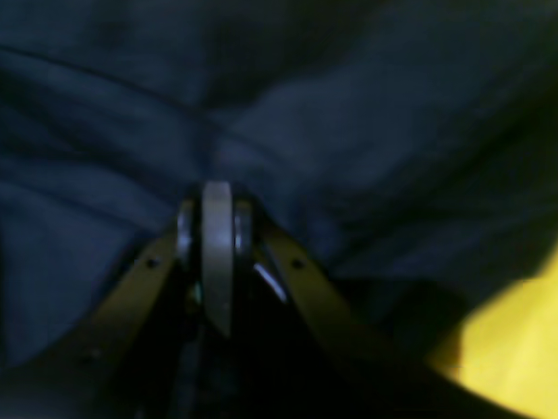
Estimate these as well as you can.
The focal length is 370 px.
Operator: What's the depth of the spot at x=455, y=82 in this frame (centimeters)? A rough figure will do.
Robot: around 13 cm
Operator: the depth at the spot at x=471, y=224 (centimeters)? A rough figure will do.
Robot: around 12 cm
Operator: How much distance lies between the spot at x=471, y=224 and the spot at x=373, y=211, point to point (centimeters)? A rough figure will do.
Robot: around 3 cm
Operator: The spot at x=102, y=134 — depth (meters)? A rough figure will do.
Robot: around 0.13 m
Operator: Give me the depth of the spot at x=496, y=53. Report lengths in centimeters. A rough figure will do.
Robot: around 13 cm
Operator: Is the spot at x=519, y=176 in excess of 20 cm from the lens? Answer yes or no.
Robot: no
